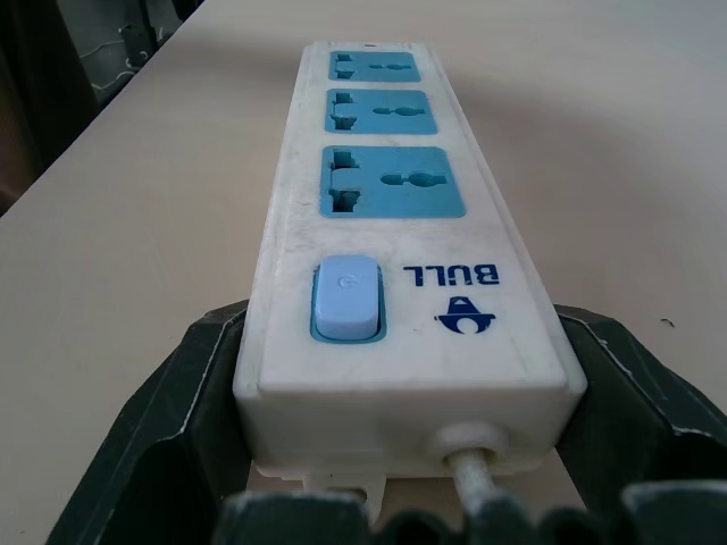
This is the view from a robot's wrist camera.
Does the camera see the surface at (284,392) from a shorter distance than the surface at (399,157)? Answer in JSON. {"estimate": true}
Estimate the distance from the camera to the surface at (365,164). In millimetres, please. Answer in JSON. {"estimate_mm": 110}
Checking: how far is the surface at (275,275) from my camera right now? In millimetres, please. Answer in JSON. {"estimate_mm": 81}
